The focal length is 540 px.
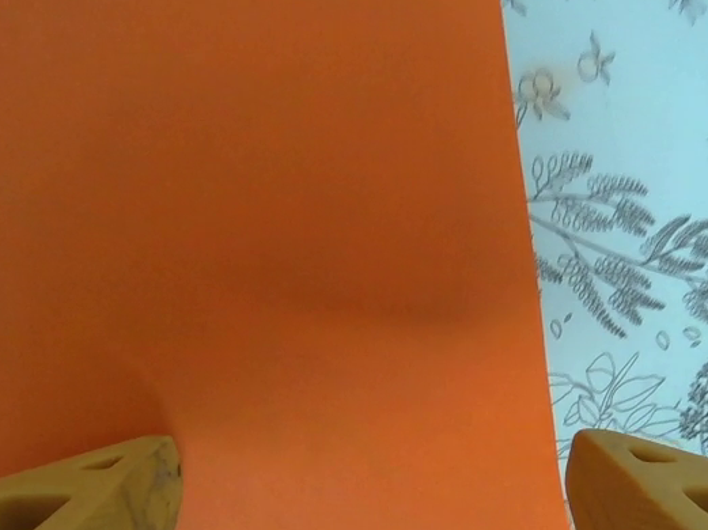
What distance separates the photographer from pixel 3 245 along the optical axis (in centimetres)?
8.5

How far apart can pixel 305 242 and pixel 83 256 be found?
3.8 cm

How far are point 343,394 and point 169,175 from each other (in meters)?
0.053

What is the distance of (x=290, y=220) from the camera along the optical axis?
0.327 feet

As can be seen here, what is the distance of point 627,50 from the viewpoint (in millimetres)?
120

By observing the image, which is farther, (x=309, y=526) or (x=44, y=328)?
(x=309, y=526)

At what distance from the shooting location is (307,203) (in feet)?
0.329

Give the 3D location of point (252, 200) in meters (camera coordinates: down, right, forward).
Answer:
(-0.012, -0.018, 0.097)

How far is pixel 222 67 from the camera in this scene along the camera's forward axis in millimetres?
92

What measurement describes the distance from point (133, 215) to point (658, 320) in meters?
0.125

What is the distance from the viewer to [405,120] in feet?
0.342

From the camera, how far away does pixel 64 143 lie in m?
0.086

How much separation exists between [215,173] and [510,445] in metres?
0.089

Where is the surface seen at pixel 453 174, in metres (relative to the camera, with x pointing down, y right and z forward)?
(-0.019, 0.020, 0.109)

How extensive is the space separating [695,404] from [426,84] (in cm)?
11.5

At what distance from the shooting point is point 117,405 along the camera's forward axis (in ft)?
0.309

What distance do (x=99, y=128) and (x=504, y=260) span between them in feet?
0.272

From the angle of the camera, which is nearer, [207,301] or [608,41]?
[207,301]

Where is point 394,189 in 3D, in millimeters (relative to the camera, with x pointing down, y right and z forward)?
(-15, 8, 106)

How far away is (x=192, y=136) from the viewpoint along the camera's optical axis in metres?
0.092

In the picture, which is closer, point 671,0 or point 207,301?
point 207,301
